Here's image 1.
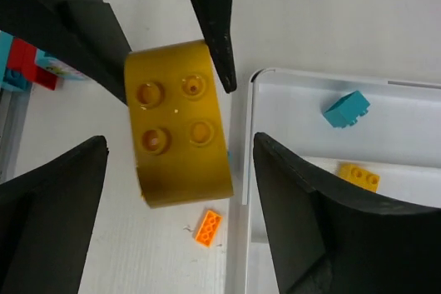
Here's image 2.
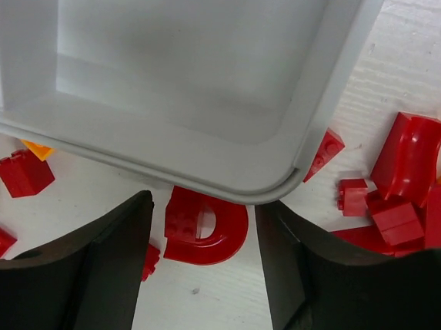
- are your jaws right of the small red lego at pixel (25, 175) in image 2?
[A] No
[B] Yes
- B
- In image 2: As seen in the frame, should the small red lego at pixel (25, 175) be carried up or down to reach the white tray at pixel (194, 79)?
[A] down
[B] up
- B
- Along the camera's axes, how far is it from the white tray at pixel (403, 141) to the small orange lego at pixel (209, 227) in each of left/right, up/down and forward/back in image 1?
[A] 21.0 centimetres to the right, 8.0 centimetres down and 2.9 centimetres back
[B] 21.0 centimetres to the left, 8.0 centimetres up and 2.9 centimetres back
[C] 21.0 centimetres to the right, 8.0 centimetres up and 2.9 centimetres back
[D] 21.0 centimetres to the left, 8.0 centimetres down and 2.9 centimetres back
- D
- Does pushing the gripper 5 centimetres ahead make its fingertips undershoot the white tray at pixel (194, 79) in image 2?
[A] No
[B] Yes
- A
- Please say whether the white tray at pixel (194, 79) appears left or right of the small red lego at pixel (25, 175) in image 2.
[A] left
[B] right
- B
